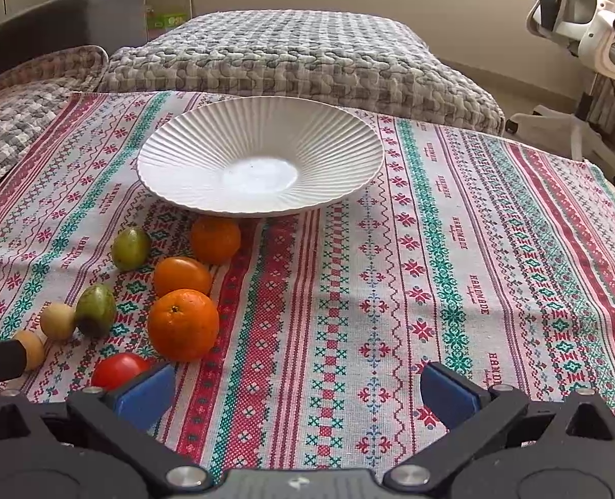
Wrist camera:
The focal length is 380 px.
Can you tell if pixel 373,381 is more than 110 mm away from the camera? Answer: Yes.
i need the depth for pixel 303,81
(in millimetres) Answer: About 470 mm from the camera.
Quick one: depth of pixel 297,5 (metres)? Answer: 1.645 m, roughly.
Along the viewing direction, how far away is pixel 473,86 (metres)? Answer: About 0.510 m.
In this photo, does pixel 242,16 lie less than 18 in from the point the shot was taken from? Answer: No.
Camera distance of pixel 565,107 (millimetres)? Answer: Approximately 1700 mm.
